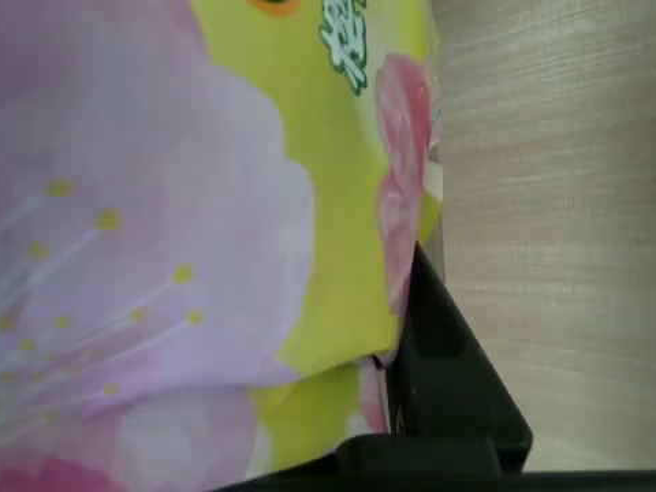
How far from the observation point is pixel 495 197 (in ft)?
1.318

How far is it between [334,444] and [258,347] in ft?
0.066

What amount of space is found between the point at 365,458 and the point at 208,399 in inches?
0.93

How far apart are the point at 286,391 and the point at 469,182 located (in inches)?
15.09

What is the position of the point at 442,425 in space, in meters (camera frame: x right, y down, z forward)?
(0.018, 0.029, 0.071)

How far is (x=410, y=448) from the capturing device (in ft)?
0.210

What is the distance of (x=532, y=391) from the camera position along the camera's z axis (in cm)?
39.7

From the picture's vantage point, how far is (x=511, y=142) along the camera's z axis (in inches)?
15.23

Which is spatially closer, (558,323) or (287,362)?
(287,362)

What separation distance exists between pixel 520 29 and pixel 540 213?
0.508 feet

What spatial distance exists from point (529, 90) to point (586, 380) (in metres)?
0.242

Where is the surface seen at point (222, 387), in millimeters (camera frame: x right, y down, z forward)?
(-15, 20, 62)

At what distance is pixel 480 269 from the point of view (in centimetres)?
41.9

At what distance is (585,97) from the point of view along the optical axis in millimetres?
343

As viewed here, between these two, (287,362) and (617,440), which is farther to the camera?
(617,440)

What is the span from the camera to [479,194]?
41.3 cm

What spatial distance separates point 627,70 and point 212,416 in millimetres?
379

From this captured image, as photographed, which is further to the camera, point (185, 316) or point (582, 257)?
point (582, 257)

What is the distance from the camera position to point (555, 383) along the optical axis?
1.252 ft

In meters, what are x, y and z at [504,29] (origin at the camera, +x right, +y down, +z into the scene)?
(0.150, -0.184, 0.379)

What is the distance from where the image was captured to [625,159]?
32.9cm
